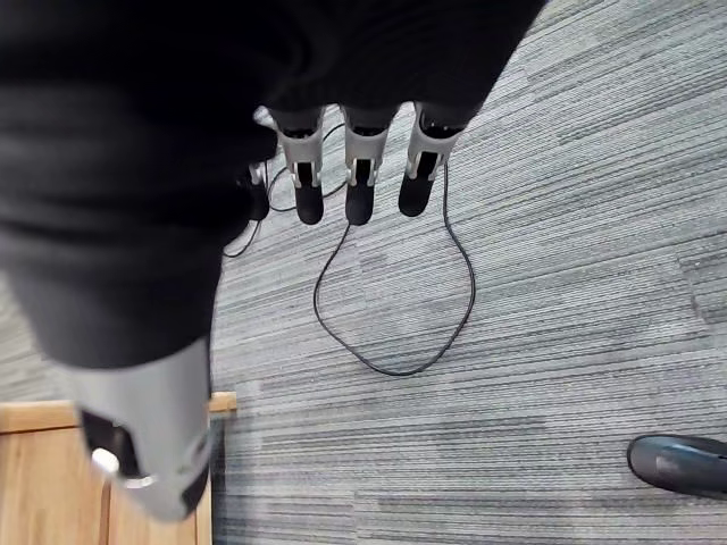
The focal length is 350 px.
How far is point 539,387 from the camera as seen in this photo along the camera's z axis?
48.0cm

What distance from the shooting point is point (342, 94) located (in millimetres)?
75

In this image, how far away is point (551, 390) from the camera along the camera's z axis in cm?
47.2

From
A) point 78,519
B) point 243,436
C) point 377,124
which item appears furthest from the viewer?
point 243,436

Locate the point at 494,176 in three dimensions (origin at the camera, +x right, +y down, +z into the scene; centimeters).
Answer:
(21.5, -17.9, 55.2)

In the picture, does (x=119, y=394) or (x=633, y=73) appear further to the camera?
(x=633, y=73)

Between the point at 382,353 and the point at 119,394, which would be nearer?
the point at 119,394

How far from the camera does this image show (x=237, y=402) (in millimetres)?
742

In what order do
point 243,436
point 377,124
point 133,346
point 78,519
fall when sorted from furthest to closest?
point 243,436 > point 78,519 > point 377,124 > point 133,346

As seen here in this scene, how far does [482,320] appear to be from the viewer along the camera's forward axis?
0.527 m

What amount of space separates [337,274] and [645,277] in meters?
0.454

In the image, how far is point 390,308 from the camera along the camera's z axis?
1.983 ft

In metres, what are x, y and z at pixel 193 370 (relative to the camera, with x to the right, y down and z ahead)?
(-0.033, 0.016, 0.072)

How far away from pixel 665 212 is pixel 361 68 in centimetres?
54.4

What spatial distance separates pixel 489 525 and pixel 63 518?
0.541m

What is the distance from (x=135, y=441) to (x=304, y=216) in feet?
0.436

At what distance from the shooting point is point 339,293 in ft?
2.166

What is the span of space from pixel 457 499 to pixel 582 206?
44.6 centimetres

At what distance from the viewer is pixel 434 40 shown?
63 millimetres

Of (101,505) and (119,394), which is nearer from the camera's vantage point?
(119,394)

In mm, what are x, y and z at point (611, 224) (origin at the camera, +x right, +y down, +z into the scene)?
(337, -89, 470)

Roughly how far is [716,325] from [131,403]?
22.44 inches

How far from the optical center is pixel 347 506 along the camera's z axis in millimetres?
591
